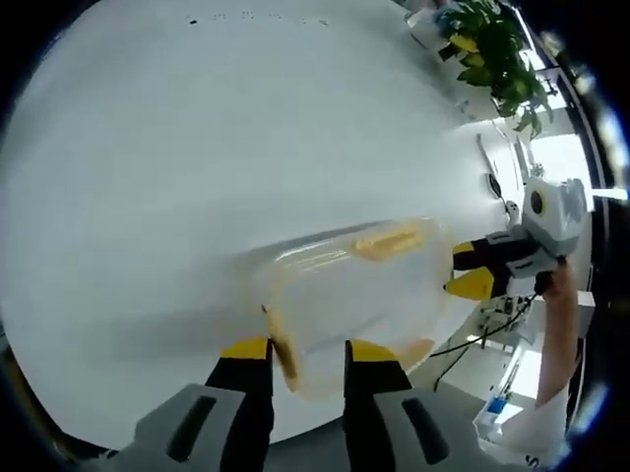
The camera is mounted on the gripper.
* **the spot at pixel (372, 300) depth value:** 20.0cm
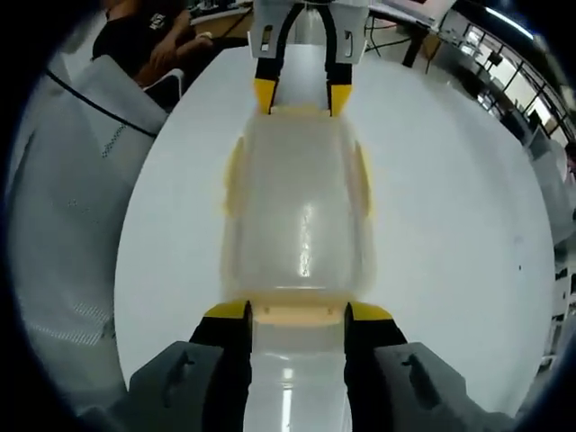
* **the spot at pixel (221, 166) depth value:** 17.5cm
